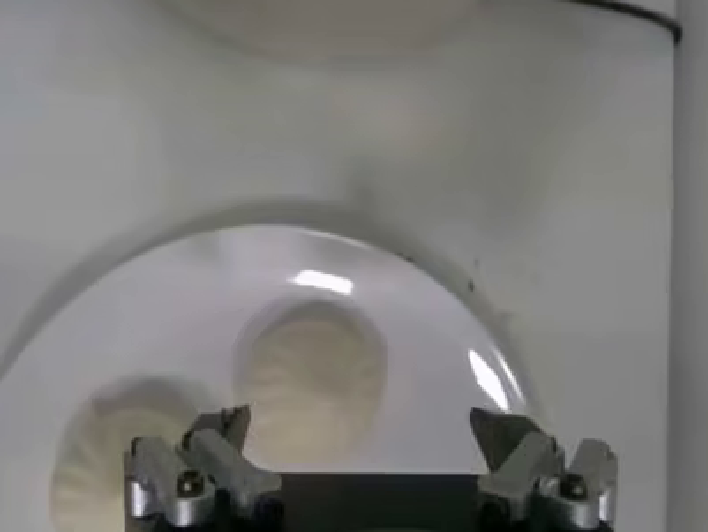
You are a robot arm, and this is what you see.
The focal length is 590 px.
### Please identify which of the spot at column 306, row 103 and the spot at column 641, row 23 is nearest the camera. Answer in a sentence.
Of the spot at column 306, row 103 and the spot at column 641, row 23, the camera is closer to the spot at column 306, row 103.

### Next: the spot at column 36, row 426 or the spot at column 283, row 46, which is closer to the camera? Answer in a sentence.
Between the spot at column 283, row 46 and the spot at column 36, row 426, the nearer to the camera turns out to be the spot at column 36, row 426.

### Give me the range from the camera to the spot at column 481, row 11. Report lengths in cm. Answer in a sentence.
The distance between the lens and the spot at column 481, row 11 is 41.2 cm.

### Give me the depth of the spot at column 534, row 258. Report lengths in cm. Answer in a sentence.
In this image, the depth of the spot at column 534, row 258 is roughly 38.9 cm.

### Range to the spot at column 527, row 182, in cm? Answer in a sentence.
The spot at column 527, row 182 appears at a camera distance of 39.7 cm.

